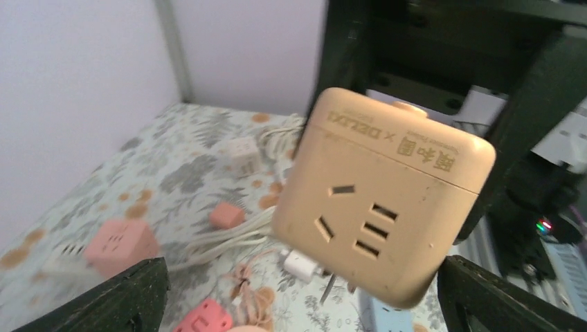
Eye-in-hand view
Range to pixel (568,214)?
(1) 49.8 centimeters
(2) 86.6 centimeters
1
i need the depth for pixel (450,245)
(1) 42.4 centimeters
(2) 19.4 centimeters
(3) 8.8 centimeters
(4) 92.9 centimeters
3
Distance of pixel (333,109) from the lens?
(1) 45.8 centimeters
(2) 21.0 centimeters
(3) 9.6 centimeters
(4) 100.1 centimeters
3
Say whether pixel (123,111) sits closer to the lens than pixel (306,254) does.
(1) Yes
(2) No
2
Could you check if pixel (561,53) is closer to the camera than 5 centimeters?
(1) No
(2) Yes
1
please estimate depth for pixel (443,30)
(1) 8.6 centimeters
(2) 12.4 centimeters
2
